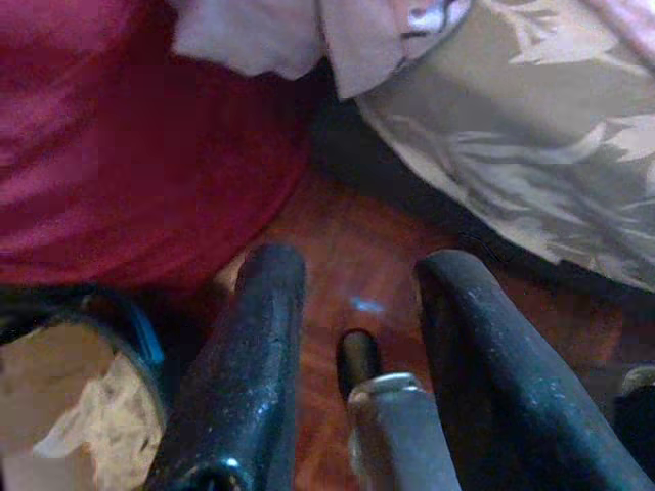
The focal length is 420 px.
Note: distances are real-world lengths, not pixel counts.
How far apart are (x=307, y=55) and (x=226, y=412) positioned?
244 mm

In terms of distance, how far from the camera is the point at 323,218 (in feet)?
2.176

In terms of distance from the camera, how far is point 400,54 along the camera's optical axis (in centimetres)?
24.5

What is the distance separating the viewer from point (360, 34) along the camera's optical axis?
236mm

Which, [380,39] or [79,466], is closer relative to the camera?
[380,39]

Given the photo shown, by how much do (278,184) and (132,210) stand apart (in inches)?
9.96

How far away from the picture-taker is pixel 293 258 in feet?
0.306

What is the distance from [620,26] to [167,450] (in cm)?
32.0

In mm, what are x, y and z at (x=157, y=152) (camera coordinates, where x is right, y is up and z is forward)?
(-128, 70, 308)

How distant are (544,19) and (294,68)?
159mm

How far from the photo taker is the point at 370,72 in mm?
257

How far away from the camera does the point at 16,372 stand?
45.2 centimetres

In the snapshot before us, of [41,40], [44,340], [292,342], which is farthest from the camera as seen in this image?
[44,340]

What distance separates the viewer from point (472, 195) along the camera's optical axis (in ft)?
1.337

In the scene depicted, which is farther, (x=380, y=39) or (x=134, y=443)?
(x=134, y=443)

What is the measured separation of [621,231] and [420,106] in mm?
205

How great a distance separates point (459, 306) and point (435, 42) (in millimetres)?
221

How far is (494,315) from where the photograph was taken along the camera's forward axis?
6.8cm

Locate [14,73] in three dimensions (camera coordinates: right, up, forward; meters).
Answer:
(-0.136, 0.075, 0.178)

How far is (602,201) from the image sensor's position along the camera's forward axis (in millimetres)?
319

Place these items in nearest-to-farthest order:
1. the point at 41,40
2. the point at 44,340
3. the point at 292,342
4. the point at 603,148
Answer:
the point at 292,342
the point at 41,40
the point at 603,148
the point at 44,340

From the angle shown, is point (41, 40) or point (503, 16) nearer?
point (41, 40)

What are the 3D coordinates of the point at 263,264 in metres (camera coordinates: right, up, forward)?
(-0.013, -0.004, 0.087)
